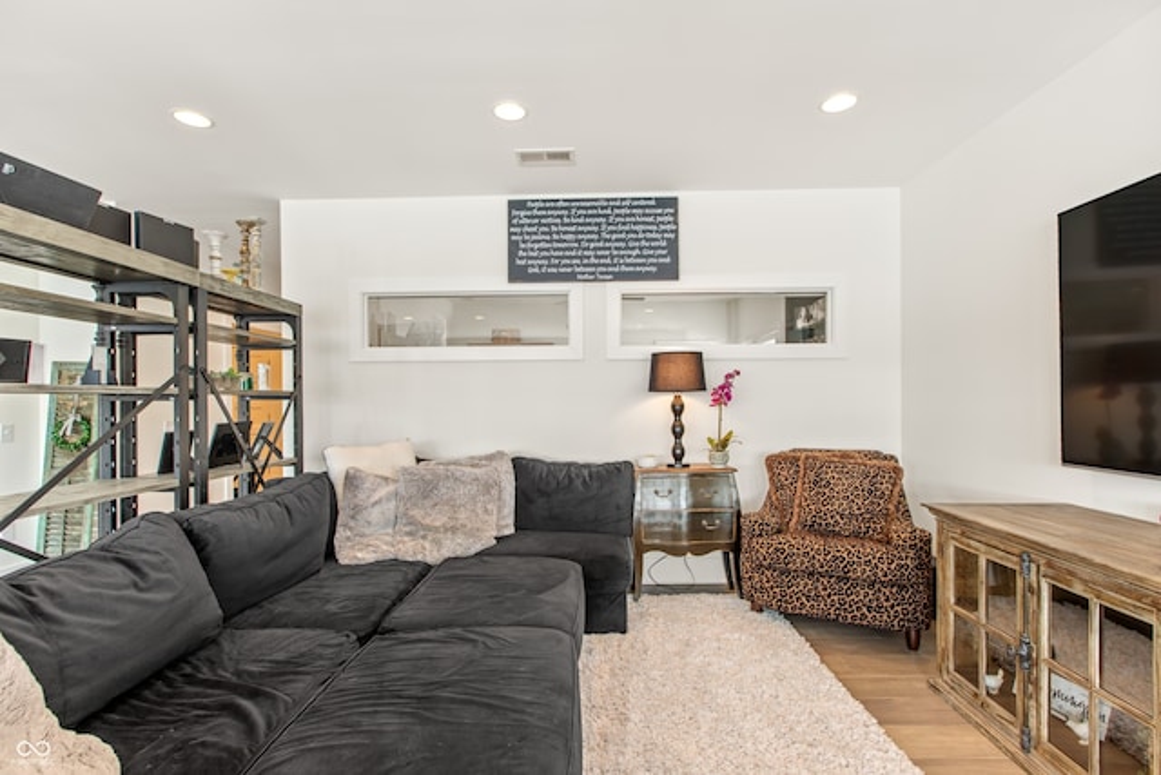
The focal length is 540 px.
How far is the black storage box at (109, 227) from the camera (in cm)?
208.0
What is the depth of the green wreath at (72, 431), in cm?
380.7
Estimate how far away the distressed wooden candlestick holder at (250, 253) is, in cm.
302.9
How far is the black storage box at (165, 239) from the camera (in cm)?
225.2
